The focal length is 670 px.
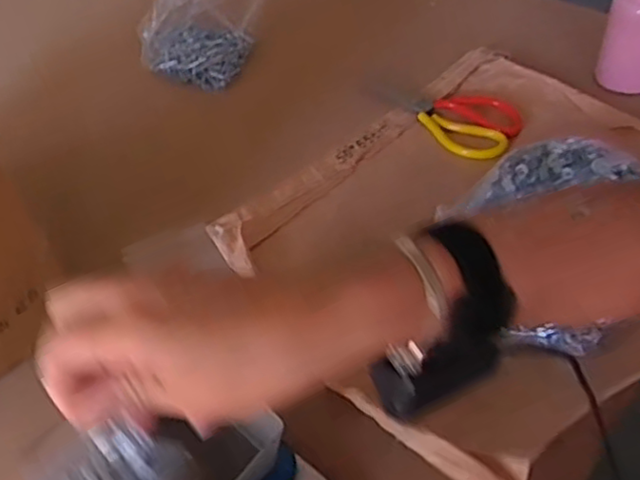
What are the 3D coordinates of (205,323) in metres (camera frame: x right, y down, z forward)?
(-0.048, 0.035, 0.283)

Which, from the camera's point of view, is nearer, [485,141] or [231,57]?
[485,141]

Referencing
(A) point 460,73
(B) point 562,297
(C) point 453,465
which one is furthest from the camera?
(A) point 460,73

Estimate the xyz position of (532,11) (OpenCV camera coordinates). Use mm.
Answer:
(319, -344, 996)

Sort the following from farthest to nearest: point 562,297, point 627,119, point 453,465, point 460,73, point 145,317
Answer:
point 460,73 → point 627,119 → point 453,465 → point 562,297 → point 145,317

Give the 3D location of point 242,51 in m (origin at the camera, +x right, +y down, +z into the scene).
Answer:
(-0.113, -0.272, 0.966)

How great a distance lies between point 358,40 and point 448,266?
2.514ft

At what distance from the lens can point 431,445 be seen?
53.4 cm

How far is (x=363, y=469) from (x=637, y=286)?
0.284 m

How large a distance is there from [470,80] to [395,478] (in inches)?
22.88

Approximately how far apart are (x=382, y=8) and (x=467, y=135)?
329mm

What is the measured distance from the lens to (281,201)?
778 millimetres

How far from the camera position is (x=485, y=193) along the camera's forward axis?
29.35 inches

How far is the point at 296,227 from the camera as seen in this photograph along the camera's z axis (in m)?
0.755

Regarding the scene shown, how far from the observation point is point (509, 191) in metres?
0.723

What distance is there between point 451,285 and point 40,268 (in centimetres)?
45.0

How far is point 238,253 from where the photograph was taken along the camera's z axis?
0.721 meters

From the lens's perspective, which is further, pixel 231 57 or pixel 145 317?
pixel 231 57

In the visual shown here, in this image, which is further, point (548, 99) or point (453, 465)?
point (548, 99)

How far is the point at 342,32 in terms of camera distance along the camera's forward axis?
1.015 metres

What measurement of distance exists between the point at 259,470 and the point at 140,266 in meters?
0.294

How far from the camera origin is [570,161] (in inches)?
28.18

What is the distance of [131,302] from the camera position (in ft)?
0.953
